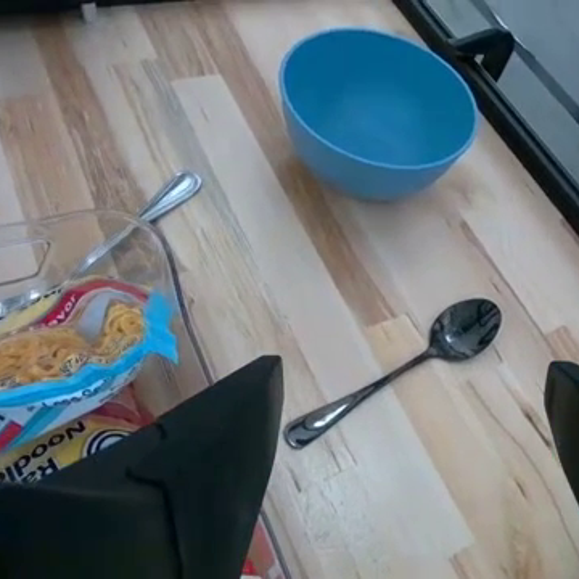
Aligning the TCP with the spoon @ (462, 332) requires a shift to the right.
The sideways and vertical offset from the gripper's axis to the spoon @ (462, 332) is 5.3 cm to the right and 9.6 cm down.
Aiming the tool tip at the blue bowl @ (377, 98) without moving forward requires 0.4 cm to the left and 5.3 cm up.
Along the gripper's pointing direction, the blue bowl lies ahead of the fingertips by 38.0 cm.
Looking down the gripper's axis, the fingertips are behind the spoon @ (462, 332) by 23.0 cm.
